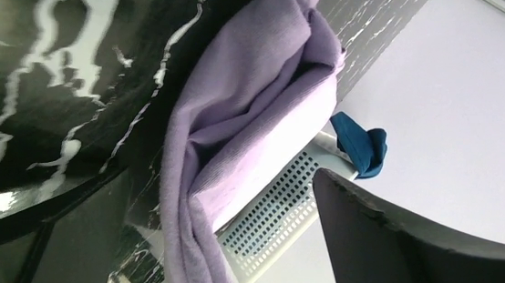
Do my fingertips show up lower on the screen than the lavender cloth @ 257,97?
Yes.
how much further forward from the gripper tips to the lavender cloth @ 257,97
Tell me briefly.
16 millimetres along the approach axis.
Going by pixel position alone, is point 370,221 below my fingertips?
Yes.
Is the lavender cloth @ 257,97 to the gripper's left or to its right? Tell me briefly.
Right.
